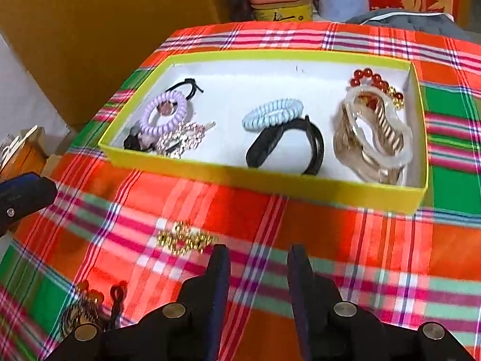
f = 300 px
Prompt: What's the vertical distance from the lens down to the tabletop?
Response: The camera is at 7.3 inches.

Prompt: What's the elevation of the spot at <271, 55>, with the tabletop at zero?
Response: It's 1.0 inches up.

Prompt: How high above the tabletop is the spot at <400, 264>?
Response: It's 0.0 inches up.

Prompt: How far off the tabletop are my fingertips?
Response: The tips are 2.4 inches up.

